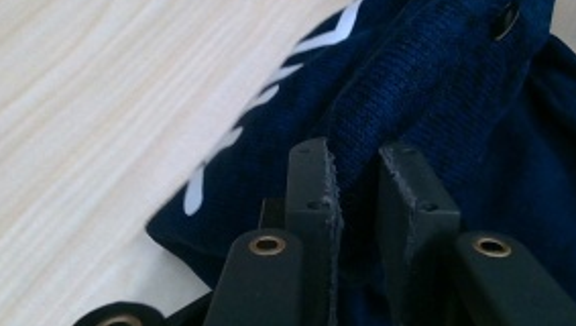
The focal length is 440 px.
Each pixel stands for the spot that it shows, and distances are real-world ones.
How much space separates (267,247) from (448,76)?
0.07 m

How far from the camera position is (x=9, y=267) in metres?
0.20

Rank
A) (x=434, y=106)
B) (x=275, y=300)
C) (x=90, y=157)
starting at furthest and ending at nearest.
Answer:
(x=90, y=157), (x=434, y=106), (x=275, y=300)

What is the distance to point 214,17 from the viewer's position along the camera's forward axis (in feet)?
0.88

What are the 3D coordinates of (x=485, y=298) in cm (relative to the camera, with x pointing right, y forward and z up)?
(2.7, 5.8, -1.8)

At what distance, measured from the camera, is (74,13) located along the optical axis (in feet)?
0.88

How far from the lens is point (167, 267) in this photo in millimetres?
205

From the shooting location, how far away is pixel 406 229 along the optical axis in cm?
7.5

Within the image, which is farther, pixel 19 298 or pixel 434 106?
pixel 19 298

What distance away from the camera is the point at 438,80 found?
0.355 feet

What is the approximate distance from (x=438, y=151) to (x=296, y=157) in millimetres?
44

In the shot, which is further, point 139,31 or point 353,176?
point 139,31

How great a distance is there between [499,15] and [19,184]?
22.2 centimetres

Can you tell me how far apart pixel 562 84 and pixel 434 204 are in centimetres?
22.1

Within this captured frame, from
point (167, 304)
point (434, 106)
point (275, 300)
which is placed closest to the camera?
point (275, 300)

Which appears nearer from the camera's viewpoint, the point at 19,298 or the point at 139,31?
the point at 19,298

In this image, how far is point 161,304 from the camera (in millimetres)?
198

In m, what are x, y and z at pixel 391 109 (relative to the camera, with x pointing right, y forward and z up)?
(0.024, 0.098, 0.012)

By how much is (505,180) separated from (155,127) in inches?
7.17

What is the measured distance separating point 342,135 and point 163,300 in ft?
0.45

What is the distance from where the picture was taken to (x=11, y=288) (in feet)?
0.66

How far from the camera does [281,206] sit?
0.305 ft

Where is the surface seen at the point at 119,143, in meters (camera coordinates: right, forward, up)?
(-0.086, 0.231, 0.010)
